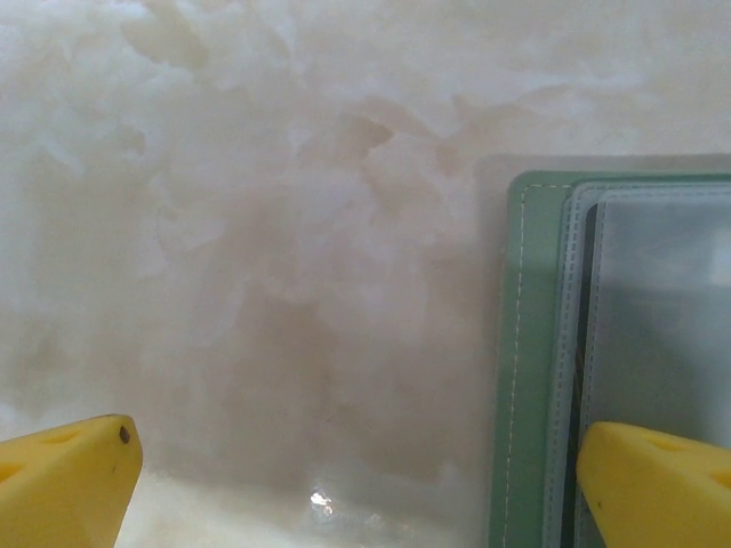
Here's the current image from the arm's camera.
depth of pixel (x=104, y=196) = 12.7 centimetres
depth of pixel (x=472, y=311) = 10.6 centimetres
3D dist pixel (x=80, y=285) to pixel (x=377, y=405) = 9.1 centimetres
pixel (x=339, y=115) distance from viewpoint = 11.4 centimetres
